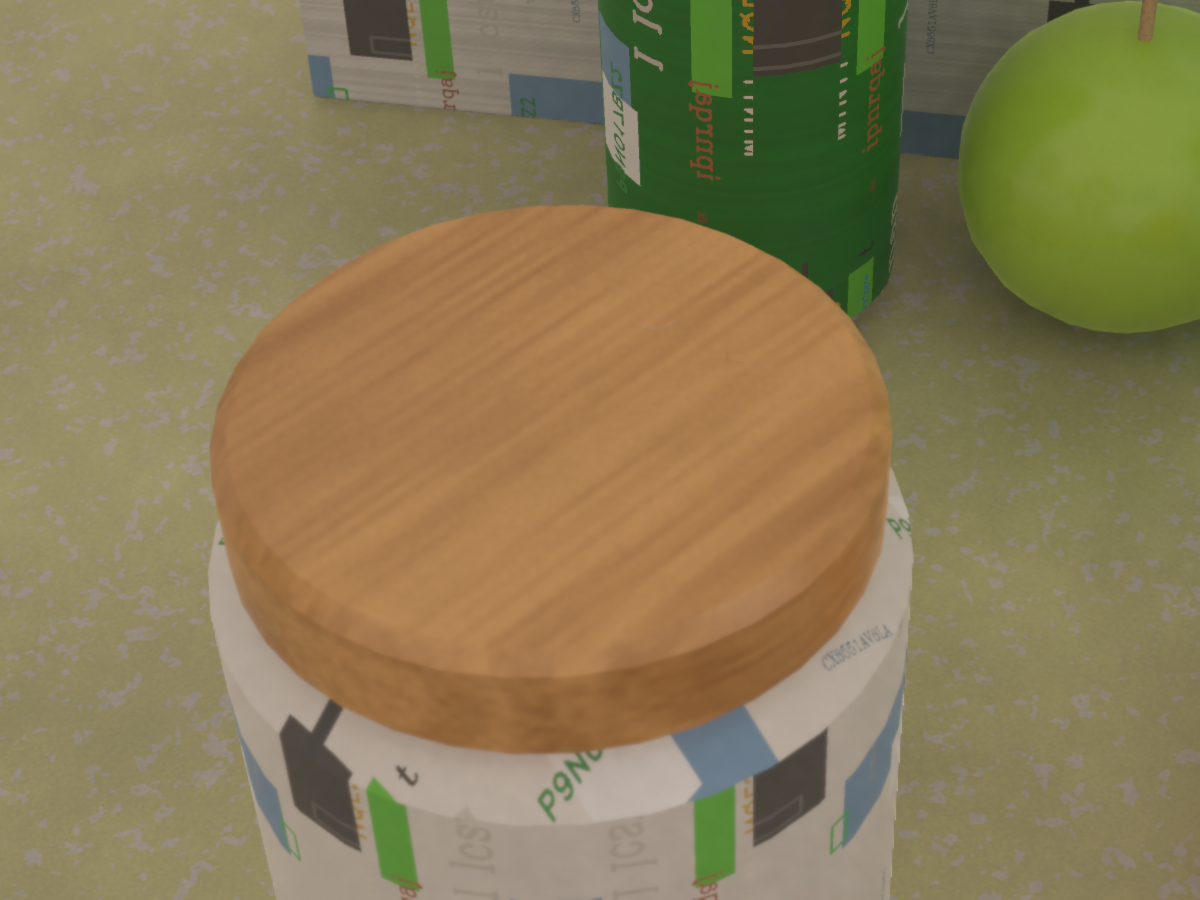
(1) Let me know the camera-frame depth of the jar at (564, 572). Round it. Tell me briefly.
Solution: Maybe 22 cm.
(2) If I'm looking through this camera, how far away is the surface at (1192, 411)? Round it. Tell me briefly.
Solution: It's 42 cm away.
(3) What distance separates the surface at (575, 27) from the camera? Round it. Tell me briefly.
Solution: The camera is 47 cm from the surface at (575, 27).
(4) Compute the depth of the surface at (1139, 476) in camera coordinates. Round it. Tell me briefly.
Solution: It's about 41 cm away.
